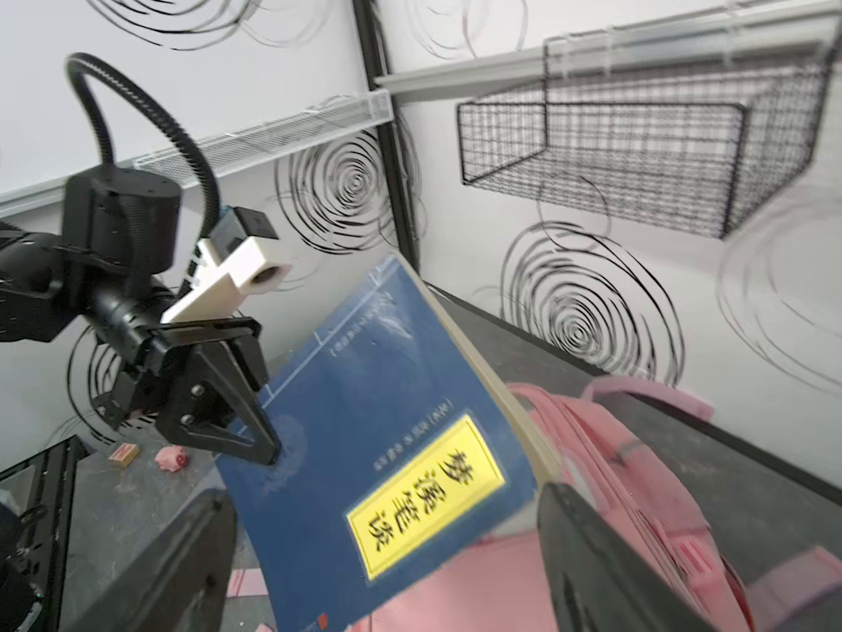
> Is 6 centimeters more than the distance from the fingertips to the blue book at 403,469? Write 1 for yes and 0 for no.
0
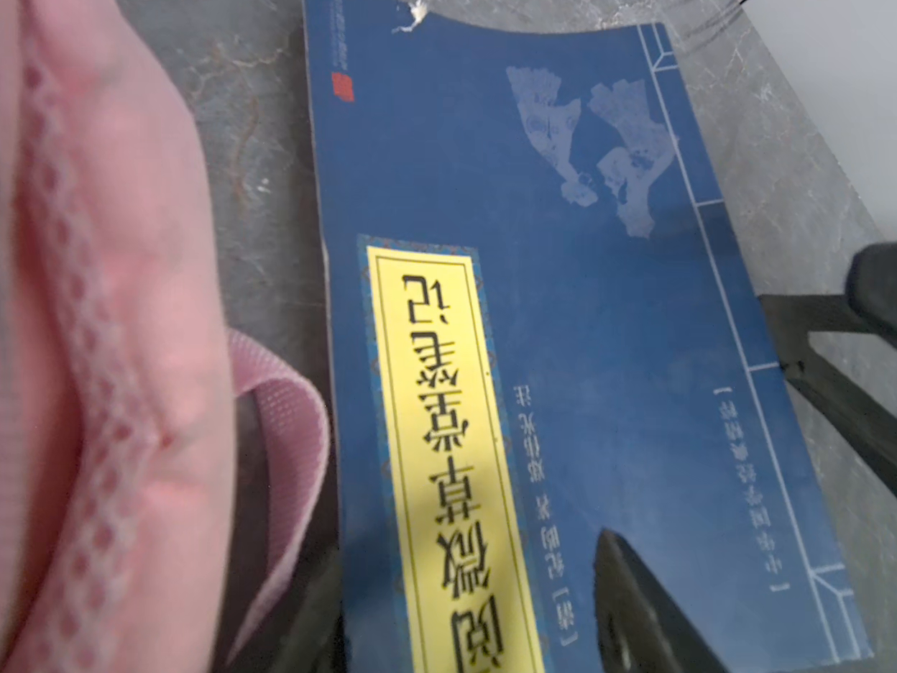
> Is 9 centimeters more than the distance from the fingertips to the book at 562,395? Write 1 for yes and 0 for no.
1
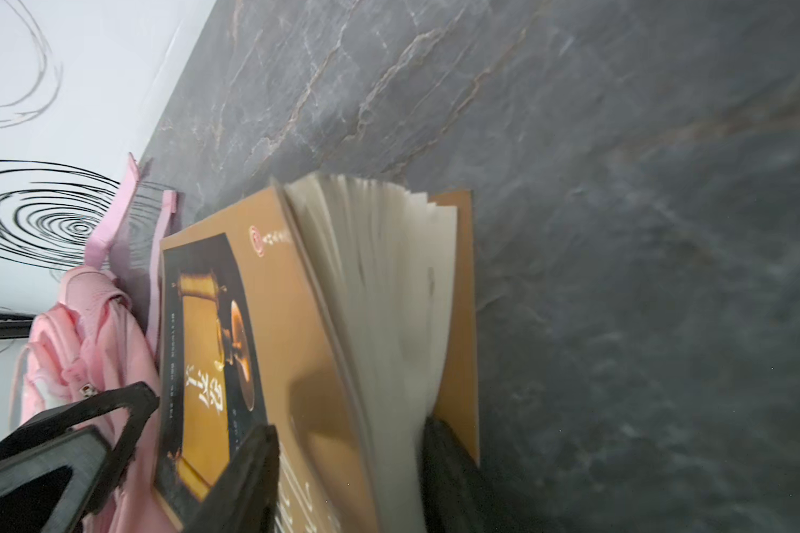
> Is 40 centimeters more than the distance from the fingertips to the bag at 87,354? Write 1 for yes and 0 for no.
1
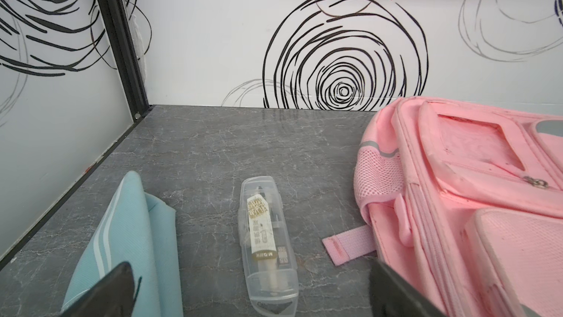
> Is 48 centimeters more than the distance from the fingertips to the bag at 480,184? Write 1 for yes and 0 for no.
1
